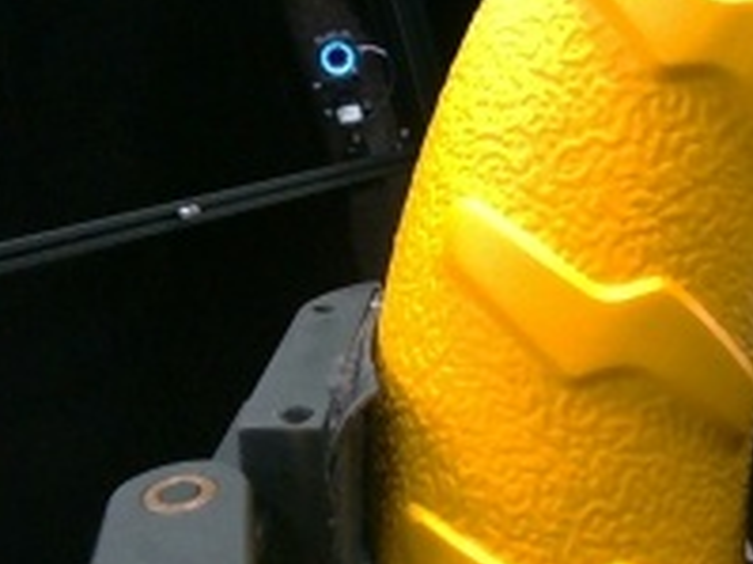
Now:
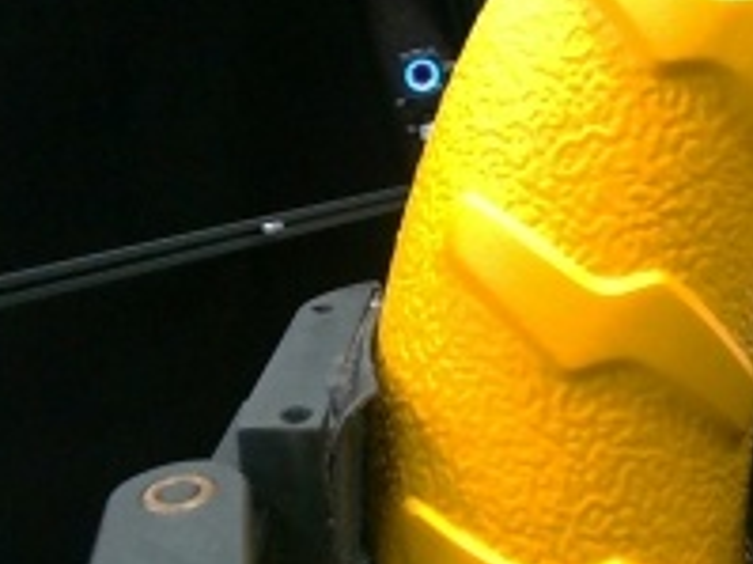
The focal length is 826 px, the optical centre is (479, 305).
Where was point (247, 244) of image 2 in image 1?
[164, 228]
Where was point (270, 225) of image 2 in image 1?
[186, 209]
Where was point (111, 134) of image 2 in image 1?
[19, 121]
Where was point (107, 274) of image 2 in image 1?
[19, 261]
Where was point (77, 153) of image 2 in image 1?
out of view
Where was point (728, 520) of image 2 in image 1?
on the gripper
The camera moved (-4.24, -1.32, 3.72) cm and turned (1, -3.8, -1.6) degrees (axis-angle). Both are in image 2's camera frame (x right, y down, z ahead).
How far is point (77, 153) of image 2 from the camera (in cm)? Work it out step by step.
In image 1: out of view, so can't triangulate
Depth ≈ 110.9 cm
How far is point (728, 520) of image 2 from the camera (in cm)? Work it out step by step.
In image 1: it moves with the camera, so can't triangulate
Depth ≈ 8.0 cm
